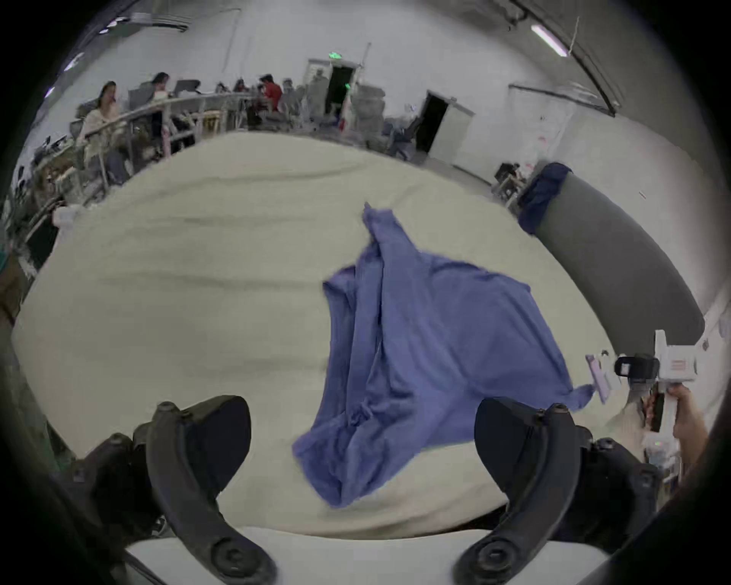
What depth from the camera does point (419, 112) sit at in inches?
195.37

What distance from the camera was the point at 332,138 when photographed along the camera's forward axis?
11.648 ft

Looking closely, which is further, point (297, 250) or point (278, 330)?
point (297, 250)

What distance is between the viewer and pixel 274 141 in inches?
31.63

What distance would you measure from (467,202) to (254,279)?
961 mm

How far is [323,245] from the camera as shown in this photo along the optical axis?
0.35m

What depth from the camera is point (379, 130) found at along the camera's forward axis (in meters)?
2.35

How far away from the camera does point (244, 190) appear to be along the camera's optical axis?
41.1 cm

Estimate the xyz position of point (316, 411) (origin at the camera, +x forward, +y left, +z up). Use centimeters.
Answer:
(18.5, 4.7, -11.2)

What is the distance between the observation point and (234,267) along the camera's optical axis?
0.27 metres

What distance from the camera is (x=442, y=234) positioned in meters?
0.52

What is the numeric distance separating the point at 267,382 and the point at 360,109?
120.89 inches

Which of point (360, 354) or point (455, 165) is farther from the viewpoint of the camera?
point (455, 165)

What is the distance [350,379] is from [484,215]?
0.93 metres

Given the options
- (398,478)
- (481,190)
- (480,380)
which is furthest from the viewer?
(481,190)

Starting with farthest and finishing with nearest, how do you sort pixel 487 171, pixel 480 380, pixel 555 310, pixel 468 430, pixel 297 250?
pixel 487 171, pixel 555 310, pixel 297 250, pixel 480 380, pixel 468 430

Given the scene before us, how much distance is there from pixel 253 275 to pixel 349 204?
304mm

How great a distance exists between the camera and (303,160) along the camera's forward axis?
0.65m

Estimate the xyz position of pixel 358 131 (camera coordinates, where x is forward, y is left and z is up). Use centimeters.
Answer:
(236.9, 9.6, 215.9)

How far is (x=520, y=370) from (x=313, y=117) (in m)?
4.16

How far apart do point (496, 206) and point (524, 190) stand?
30.7 cm

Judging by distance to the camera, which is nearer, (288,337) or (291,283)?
(288,337)

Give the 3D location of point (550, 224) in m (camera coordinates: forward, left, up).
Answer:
(0.966, -1.134, 0.427)
